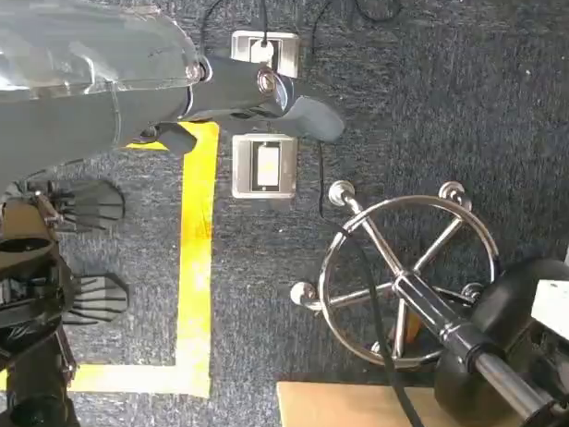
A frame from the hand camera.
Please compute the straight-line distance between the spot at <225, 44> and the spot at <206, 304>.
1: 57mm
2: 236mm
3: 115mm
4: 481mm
4: 481mm
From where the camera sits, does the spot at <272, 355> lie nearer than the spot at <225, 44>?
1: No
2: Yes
1: No
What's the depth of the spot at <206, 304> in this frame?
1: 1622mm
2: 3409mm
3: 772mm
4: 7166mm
3: 772mm
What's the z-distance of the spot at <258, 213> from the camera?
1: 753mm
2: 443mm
1: 753mm
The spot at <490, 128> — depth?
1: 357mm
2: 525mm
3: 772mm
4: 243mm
3: 772mm
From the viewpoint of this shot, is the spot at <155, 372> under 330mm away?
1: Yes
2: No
2: No
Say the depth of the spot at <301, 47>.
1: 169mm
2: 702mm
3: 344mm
2: 702mm
